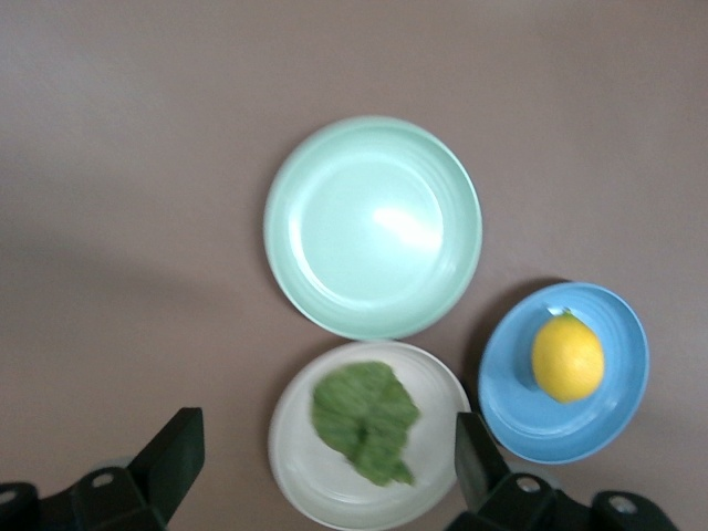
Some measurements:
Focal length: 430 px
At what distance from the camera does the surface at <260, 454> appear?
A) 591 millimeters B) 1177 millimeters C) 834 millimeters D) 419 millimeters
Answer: D
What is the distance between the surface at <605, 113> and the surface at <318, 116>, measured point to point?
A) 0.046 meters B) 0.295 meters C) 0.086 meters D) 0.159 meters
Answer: B
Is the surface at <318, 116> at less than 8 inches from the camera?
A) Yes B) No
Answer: B
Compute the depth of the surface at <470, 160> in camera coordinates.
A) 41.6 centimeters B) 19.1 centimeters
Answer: A
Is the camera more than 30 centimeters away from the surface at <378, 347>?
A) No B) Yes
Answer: B
